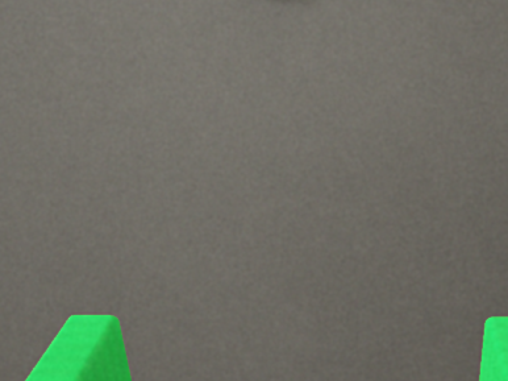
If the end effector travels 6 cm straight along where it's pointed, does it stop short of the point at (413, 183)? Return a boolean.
True
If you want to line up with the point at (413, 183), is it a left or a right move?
Looks like right.
